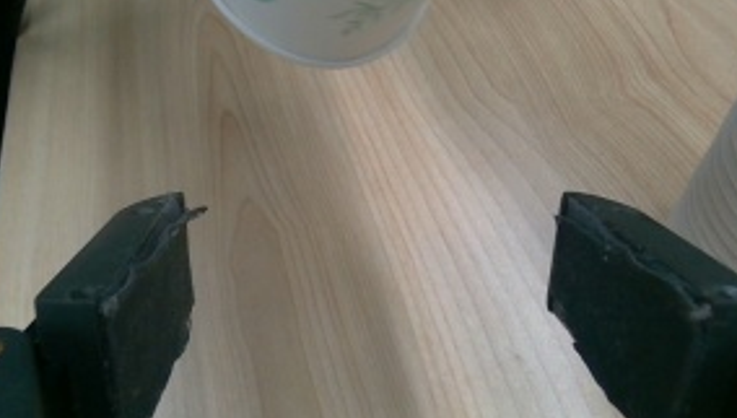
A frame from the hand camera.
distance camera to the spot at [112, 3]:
35.5 cm
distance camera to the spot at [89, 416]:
6.7 cm
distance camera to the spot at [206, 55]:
31.4 cm
